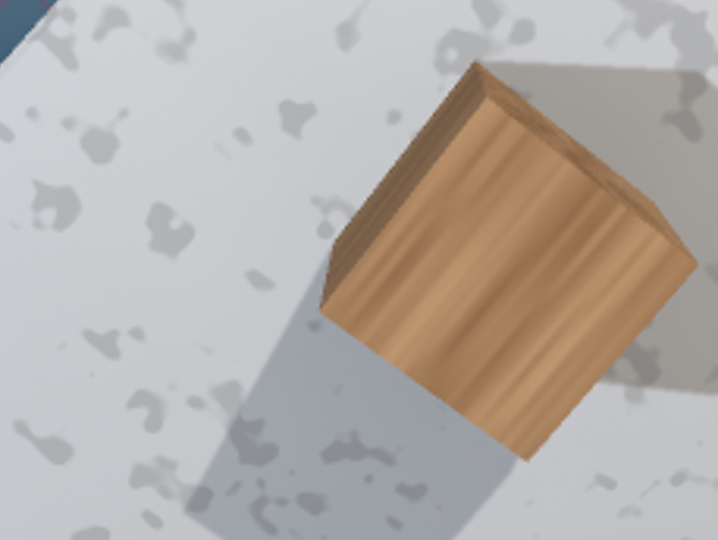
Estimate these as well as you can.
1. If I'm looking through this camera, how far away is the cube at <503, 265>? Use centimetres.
20.8 centimeters
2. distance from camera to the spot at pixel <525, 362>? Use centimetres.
21.2 centimeters
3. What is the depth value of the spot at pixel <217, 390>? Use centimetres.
26.0 centimeters
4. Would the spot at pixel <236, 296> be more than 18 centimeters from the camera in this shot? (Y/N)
Y
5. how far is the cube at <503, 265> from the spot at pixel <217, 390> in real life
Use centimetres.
7.5 centimeters
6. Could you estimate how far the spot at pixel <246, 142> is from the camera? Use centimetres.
24.7 centimeters
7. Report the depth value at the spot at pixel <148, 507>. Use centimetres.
26.7 centimeters
